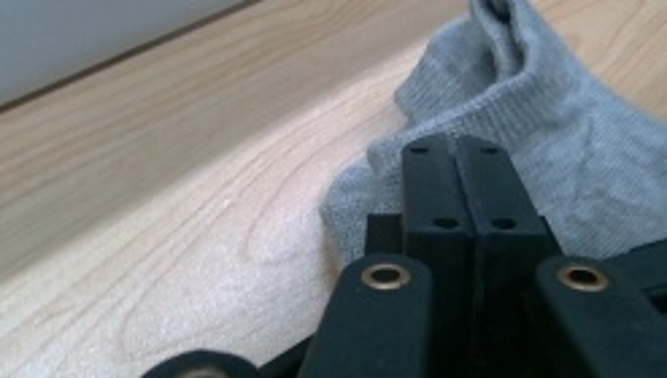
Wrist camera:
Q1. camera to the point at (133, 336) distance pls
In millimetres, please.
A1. Approximately 121 mm

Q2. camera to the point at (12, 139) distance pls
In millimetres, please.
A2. Approximately 147 mm

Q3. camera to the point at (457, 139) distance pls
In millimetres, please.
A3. Approximately 100 mm

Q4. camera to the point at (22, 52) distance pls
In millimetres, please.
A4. Approximately 142 mm

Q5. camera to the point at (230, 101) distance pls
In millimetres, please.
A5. Approximately 157 mm

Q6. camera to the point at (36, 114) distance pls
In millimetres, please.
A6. Approximately 152 mm

